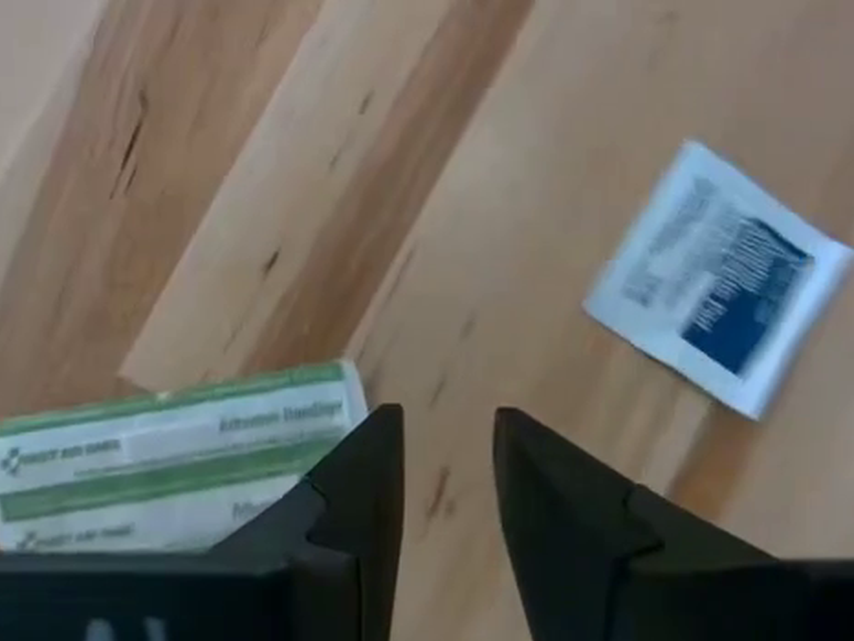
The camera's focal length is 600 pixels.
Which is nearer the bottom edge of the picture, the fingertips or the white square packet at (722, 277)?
The fingertips
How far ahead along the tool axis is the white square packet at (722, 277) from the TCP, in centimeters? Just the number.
6
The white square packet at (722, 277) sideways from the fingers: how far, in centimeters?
7 to the right
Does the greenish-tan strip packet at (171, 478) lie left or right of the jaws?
left
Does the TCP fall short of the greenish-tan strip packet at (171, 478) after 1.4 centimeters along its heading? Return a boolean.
True
